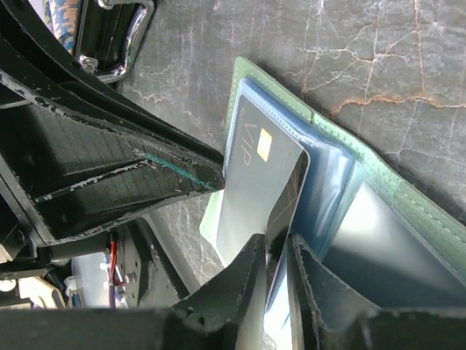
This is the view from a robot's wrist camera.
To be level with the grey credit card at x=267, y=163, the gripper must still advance 0.028 metres.
